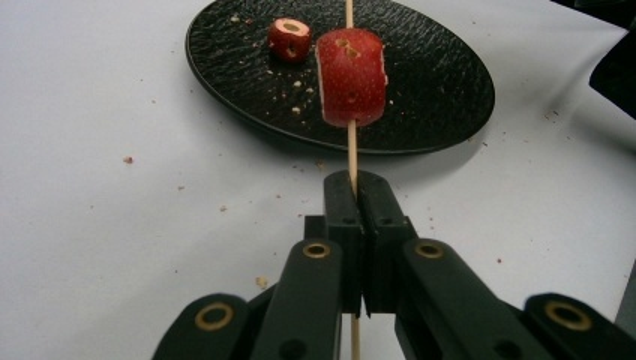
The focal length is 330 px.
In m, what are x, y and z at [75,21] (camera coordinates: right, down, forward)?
(-0.177, -0.116, 0.235)

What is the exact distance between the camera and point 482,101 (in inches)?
8.24

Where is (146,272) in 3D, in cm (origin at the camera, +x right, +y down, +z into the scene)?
(-6.8, 3.7, 12.9)

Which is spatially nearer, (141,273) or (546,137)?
(141,273)

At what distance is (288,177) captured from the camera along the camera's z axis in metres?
0.171

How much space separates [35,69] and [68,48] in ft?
0.091

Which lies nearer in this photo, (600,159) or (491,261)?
(491,261)

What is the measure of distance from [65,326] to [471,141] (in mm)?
228

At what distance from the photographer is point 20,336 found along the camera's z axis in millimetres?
109

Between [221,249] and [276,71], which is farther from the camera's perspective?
[276,71]

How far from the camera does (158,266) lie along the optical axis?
13.1 centimetres

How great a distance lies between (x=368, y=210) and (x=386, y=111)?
134mm

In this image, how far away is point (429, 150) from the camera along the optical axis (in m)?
0.168

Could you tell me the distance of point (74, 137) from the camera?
0.167 metres

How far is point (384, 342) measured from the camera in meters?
0.123

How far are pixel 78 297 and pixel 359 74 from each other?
12.6cm

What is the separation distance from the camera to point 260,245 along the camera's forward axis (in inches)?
5.66

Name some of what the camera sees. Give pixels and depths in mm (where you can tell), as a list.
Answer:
- thin wooden skewer (350, 147)
- black plate (435, 83): 232 mm
